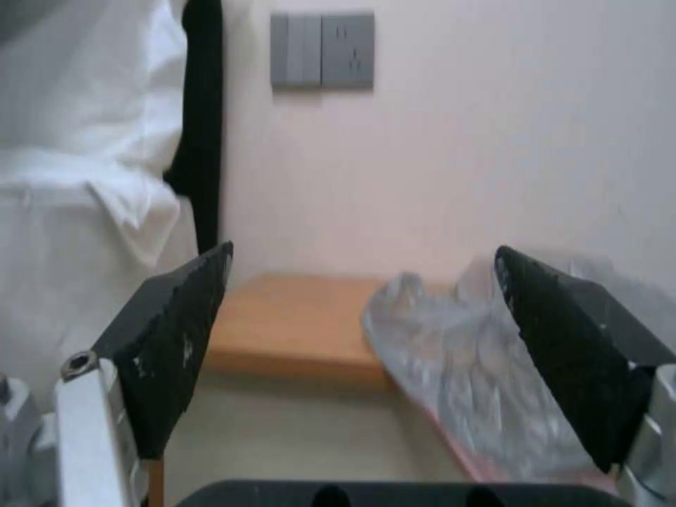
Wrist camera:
Need depth of the surface at (x=537, y=317) from the camera. Give it in centimetres. Round it. Answer in JSON.
Answer: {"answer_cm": 10}
What's the z-distance of the surface at (x=249, y=185) from the camera? Give it in centimetres. Round it. Answer in JSON.
Answer: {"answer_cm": 58}
How much further from the lens than the surface at (x=582, y=351) is the surface at (x=367, y=465)? Give it in centimetres. Round it. Answer in JSON.
Answer: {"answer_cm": 16}
Along the viewing direction, how far away is the surface at (x=232, y=235)? Give it in centimetres. Round it. Answer in JSON.
Answer: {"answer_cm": 59}
How far are the surface at (x=554, y=190) and the surface at (x=232, y=235) from each other? Give it in centimetres. Round it. Answer in JSON.
Answer: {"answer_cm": 52}
How far does the surface at (x=554, y=190) lie from the point of view of this shot? Give it in centimetres. Round it. Answer in JSON.
Answer: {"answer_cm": 53}
